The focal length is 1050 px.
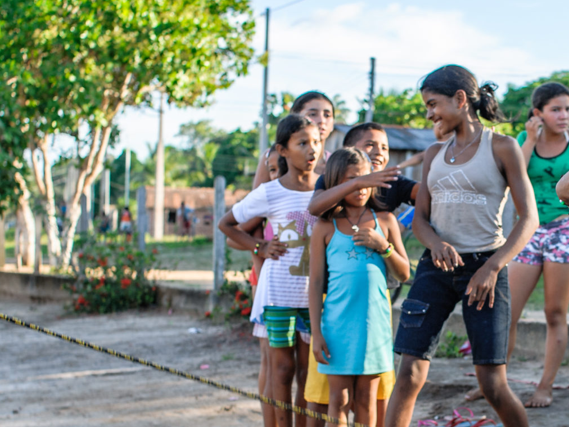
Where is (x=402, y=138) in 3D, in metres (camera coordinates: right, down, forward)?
(4.22, -2.70, 37.79)

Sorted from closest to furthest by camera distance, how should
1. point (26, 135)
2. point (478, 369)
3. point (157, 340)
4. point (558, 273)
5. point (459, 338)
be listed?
point (478, 369) < point (558, 273) < point (459, 338) < point (157, 340) < point (26, 135)

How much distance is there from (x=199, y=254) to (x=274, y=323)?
72.0ft

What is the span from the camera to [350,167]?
501 cm

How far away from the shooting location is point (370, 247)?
504 centimetres

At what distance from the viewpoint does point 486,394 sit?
4847 millimetres

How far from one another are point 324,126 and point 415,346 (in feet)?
5.44

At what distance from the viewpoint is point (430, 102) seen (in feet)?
16.4

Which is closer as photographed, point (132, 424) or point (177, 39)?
point (132, 424)

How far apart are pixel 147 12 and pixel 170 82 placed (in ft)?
4.75

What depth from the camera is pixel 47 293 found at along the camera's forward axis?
18348mm

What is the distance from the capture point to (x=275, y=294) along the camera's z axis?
5.57 meters

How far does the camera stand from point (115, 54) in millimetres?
19656

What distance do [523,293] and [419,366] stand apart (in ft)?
7.37

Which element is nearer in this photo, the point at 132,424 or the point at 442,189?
the point at 442,189

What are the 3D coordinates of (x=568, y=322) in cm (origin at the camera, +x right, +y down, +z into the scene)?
(213, 81, 769)

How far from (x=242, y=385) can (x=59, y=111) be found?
40.6 feet

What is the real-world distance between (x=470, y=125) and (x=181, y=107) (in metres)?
16.8

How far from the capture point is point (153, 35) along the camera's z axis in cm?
1946

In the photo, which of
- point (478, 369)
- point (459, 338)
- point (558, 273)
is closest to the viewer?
point (478, 369)

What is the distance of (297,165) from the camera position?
18.7ft

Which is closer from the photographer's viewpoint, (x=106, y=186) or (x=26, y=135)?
(x=26, y=135)

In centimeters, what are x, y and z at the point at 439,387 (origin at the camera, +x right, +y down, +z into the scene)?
(112, 127, 756)
